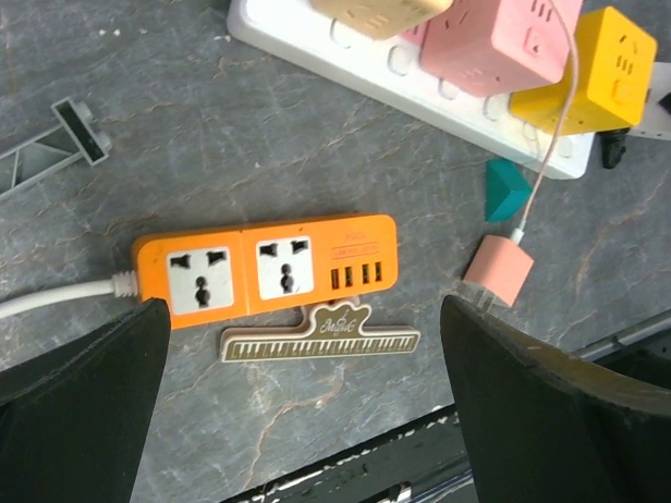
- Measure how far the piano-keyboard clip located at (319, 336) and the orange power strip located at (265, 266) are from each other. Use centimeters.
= 7.2
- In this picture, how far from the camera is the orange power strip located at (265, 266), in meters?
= 0.266
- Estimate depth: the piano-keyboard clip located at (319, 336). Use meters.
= 0.310
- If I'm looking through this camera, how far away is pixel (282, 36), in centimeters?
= 25.5
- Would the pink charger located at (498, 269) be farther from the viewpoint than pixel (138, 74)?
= yes
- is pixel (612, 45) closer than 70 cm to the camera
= yes
